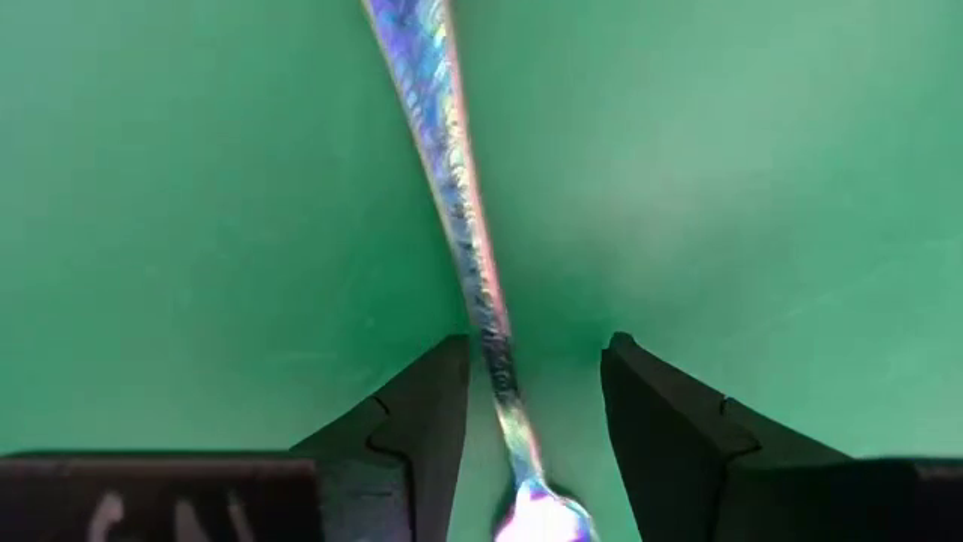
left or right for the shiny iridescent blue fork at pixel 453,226 Left
